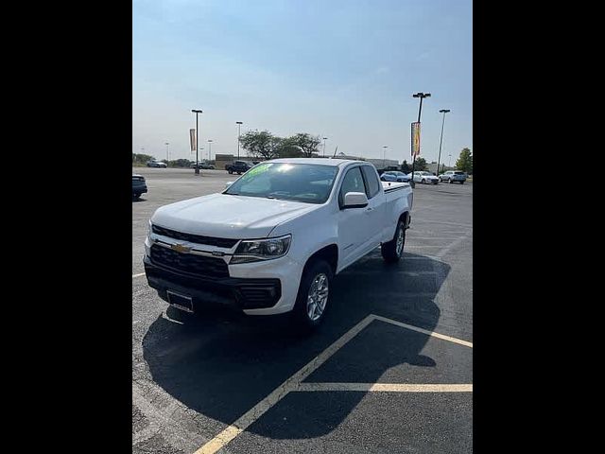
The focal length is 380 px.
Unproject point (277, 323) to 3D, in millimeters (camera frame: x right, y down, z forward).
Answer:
(-227, 871, 3459)

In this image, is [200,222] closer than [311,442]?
No

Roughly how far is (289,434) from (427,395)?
1162mm

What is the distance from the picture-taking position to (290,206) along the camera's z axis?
4.05 m

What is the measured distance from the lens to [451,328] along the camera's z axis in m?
4.21

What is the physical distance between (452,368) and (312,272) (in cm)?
151

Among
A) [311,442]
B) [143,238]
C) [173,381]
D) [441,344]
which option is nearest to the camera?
[311,442]

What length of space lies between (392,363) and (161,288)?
2.24 m

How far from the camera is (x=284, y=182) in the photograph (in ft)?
15.9

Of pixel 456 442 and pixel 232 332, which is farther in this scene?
pixel 232 332

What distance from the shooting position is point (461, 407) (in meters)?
2.82

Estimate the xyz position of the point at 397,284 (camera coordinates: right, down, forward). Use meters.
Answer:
(1.42, 0.85, 5.69)

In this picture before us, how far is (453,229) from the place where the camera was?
1138 cm

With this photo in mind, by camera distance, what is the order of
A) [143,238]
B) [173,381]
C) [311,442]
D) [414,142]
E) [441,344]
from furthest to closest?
[414,142] > [143,238] > [441,344] > [173,381] > [311,442]

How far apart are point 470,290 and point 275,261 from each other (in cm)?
368

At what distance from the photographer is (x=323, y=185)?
4598 millimetres

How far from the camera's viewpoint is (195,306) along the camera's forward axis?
11.0 ft

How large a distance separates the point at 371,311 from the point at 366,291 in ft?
2.36

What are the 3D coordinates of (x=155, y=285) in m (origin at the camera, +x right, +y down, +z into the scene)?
(-1.41, 0.56, 3.64)

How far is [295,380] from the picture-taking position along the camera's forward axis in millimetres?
3080

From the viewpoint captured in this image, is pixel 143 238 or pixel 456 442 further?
pixel 143 238

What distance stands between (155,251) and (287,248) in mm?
1337

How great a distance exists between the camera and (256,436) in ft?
8.03
